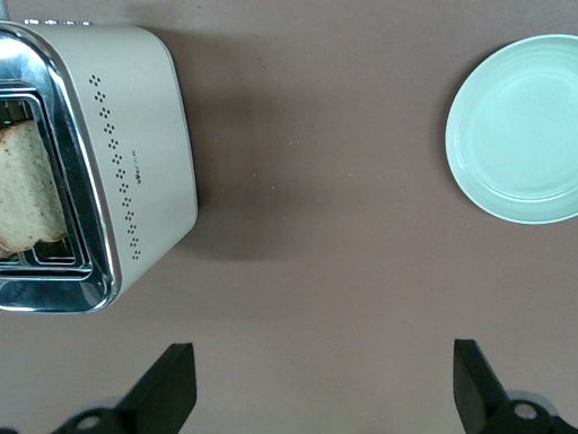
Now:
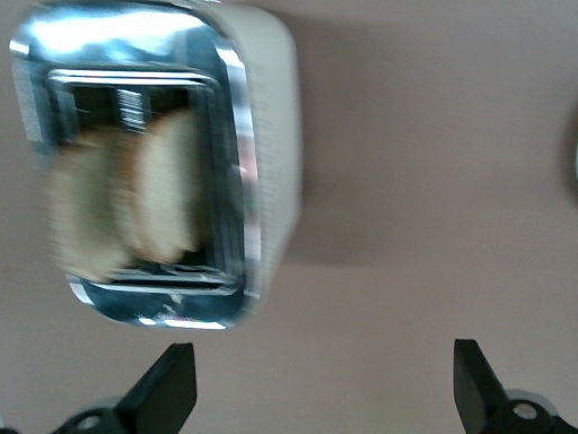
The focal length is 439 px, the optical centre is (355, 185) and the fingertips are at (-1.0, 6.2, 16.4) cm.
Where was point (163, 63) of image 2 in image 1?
[0, 80]
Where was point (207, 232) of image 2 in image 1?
[64, 225]
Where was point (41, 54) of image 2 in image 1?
out of view
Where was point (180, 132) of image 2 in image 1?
[24, 139]
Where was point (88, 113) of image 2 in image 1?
out of view
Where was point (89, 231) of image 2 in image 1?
out of view
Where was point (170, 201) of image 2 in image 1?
[19, 198]
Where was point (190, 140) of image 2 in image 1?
[36, 145]
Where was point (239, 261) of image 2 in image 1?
[97, 251]
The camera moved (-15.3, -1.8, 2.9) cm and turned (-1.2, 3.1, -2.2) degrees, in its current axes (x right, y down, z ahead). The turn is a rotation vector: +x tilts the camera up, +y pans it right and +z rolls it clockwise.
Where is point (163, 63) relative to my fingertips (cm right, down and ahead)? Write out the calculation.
Same point in image 1: (0, 80)
Lens distortion: small
With the camera's turn undone = (0, 80) rotated by (1.2, -3.1, 2.2) degrees = (-39, 50)
Shift in x = -39 − 163 = -202 px
Pixels from centre = -39 − 355 = -394 px
Depth = (focal length × move right − pixels from centre × move ahead) / shift = (439 × (-15.3) − (-394) × 2.9) / (-202) = (-6716.7 − (-1142.6)) / (-202) = -5574.1 / (-202) = 27.6 cm
Right of the camera = (x − centre x) × depth / focal length = (163 − 355) × 27.6 / 439 = -12.1 cm
Down from the camera = (y − centre y) × depth / focal length = (63 − 185) × 27.6 / 439 = -7.7 cm
Offset = (right, down, depth) − fingertips = (-12.1, -7.7, 27.6) − (-1.0, 6.2, 16.4) = (-11.1, -13.9, 11.2) cm
Between the fingers? no
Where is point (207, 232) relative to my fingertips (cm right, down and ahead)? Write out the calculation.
Same point in image 1: (64, 225)
Lens distortion: small
With the camera's turn undone = (64, 225) rotated by (1.2, -3.1, 2.2) degrees = (28, 205)
Shift in x = 28 − 207 = -179 px
Pixels from centre = 28 − 355 = -327 px
Depth = (focal length × move right − pixels from centre × move ahead) / shift = (439 × (-15.3) − (-327) × 2.9) / (-179) = (-6716.7 − (-948.3)) / (-179) = -5768.4 / (-179) = 32.2 cm
Right of the camera = (x − centre x) × depth / focal length = (207 − 355) × 32.2 / 439 = -10.9 cm
Down from the camera = (y − centre y) × depth / focal length = (232 − 185) × 32.2 / 439 = 3.4 cm
Offset = (right, down, depth) − fingertips = (-10.9, 3.4, 32.2) − (-1.0, 6.2, 16.4) = (-9.9, -2.8, 15.8) cm
Between the fingers? no
